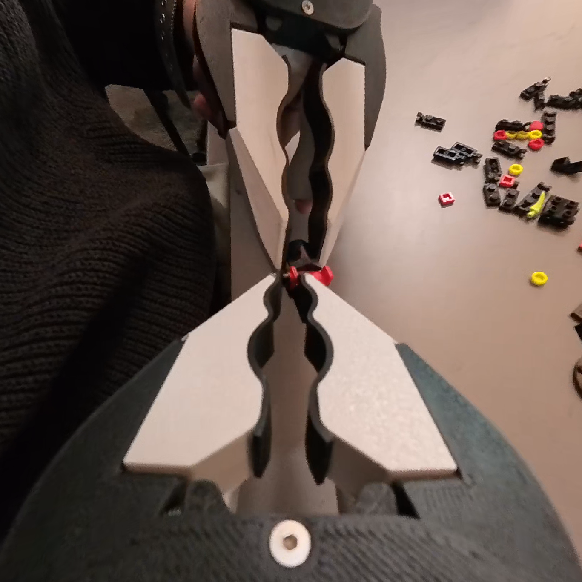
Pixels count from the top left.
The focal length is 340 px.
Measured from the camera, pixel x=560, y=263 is 0.209 meters away.
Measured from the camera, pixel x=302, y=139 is 0.200 meters away.
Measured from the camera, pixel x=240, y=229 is 0.258 meters away.
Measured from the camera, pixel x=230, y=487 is 0.072 meters away.
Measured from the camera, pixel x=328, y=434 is 0.069 meters away.
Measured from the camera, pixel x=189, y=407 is 0.074 meters away.
